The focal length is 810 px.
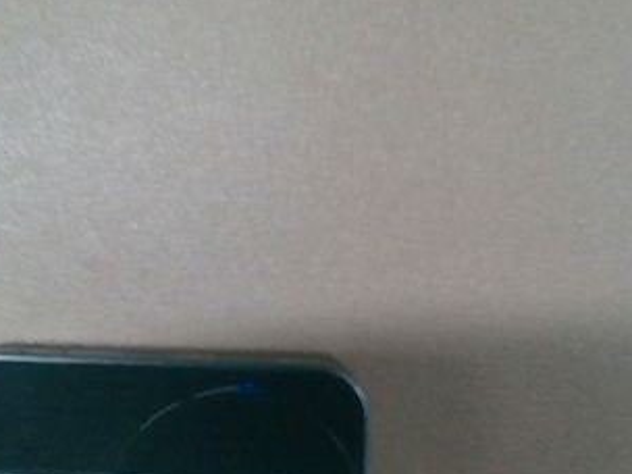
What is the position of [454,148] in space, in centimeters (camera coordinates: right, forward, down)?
(2.4, 14.7, -1.5)

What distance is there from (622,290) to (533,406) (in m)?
0.03

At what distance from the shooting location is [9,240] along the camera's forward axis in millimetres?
141

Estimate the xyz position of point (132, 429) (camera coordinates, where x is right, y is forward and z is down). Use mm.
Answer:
(-30, 126, 31)

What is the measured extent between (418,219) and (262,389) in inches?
1.67

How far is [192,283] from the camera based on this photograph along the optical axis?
14.3cm

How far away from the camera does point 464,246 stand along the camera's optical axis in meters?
0.15

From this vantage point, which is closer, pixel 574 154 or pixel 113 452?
pixel 113 452

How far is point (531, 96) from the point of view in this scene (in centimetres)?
14.8

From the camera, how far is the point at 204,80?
0.14m

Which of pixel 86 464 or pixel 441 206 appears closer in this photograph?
pixel 86 464

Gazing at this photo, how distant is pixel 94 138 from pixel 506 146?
0.07 metres

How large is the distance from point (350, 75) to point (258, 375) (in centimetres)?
5.6

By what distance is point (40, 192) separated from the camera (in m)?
0.14

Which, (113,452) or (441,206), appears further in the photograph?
(441,206)

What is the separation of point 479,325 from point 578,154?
0.115 ft

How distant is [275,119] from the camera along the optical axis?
14.5cm

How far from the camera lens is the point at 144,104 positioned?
0.473 ft

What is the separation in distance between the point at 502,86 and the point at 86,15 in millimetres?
75

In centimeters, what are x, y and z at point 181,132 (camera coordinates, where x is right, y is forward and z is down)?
(-2.4, 14.4, -1.9)

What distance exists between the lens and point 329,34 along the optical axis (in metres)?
0.15
